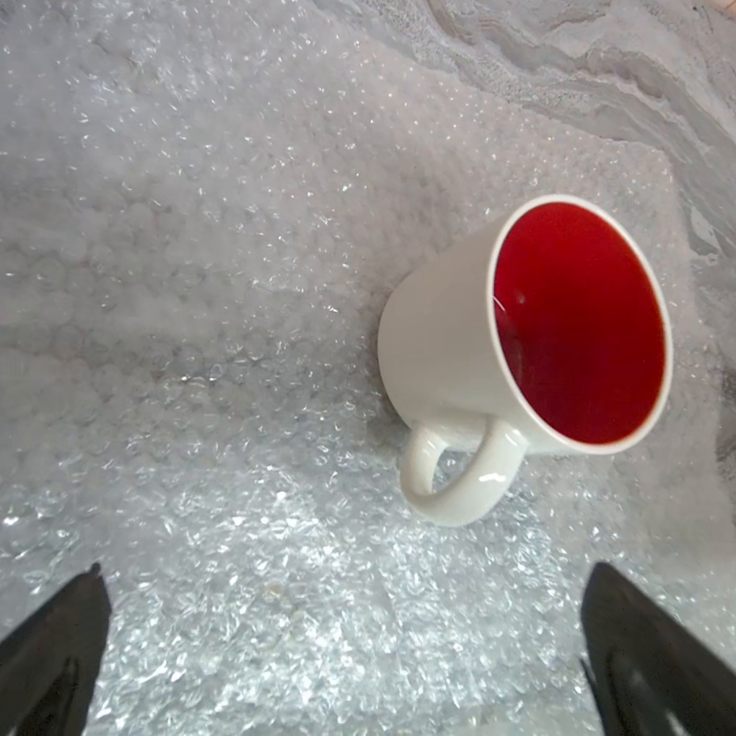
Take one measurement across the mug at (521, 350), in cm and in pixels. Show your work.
True size ≈ 11.2 cm
Opposite edges: (396, 410), (658, 286)
Size in the image = √((658 - 396)² + (410 - 286)²) = 290 px
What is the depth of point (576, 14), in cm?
34.2
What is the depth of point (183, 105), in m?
0.21
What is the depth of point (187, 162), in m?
0.21
